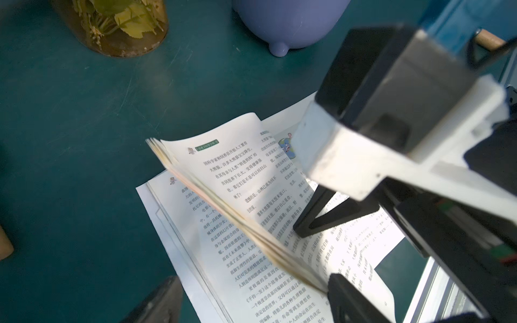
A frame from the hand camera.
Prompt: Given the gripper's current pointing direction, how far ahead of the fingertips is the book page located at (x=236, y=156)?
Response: ~167mm

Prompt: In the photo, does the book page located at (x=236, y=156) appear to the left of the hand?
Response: Yes

